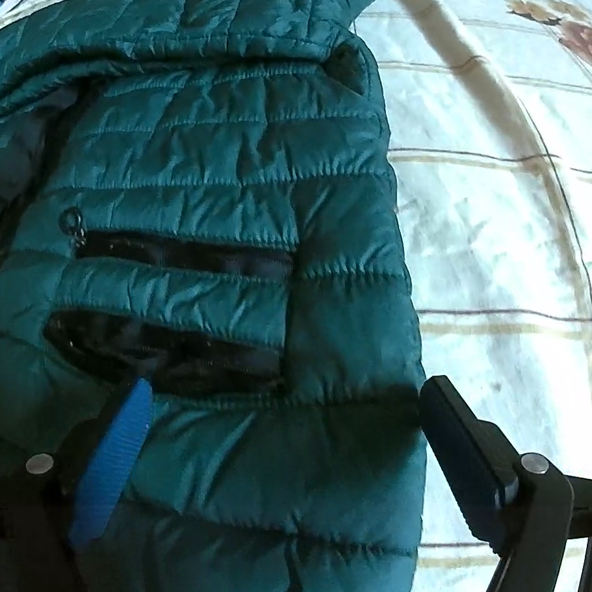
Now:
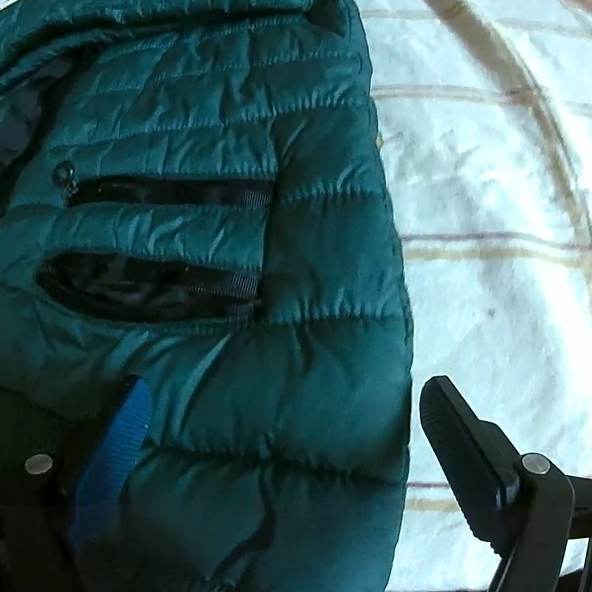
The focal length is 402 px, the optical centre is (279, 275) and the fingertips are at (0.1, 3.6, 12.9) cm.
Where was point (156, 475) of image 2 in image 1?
[181, 544]
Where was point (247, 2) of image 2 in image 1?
[263, 48]
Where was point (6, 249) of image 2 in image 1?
[11, 297]
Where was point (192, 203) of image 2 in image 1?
[211, 271]
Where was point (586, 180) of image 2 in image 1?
[590, 252]
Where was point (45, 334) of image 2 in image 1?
[55, 394]
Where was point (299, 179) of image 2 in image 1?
[321, 253]
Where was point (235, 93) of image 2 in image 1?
[253, 150]
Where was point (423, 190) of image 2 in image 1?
[437, 263]
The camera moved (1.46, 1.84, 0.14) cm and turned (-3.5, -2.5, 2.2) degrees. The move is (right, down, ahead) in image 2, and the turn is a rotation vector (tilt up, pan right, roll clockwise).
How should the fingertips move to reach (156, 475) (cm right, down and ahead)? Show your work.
Match in image 1: (181, 544)
Lens distortion: large, but it mostly cancels out here
With the camera's turn undone = (181, 544) rotated by (3.5, 2.5, -2.2) degrees = (212, 511)
Disparity in x = 212 - 156 = 56 px
Pixels from centre = 212 - 279 = -67 px
Depth = (focal length * move right - pixels from centre * move ahead) / disparity = (402 * 1.46 - (-67) * 0.14) / 56 = (586.92 - (-9.38)) / 56 = 596.3 / 56 = 10.6 cm
Right of the camera ≈ -3.7 cm
Down from the camera ≈ 6.0 cm
From the fingertips = (right, down, depth) - fingertips = (-3.7, 6.0, 10.6) - (0.1, 3.6, 12.9) = (-3.8, 2.4, -2.3) cm
If I closed now, would that point be between the fingertips? maybe
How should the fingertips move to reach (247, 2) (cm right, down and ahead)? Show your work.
Match in image 1: (263, 48)
Lens distortion: too large to triangulate
Depth by eye ≈ 21.0 cm
Right of the camera ≈ -2.1 cm
Down from the camera ≈ -17.2 cm
From the fingertips = (right, down, depth) - fingertips = (-2.1, -17.2, 21.0) - (0.1, 3.6, 12.9) = (-2.2, -20.8, 8.1) cm
If I closed now, would that point be between the fingertips? no
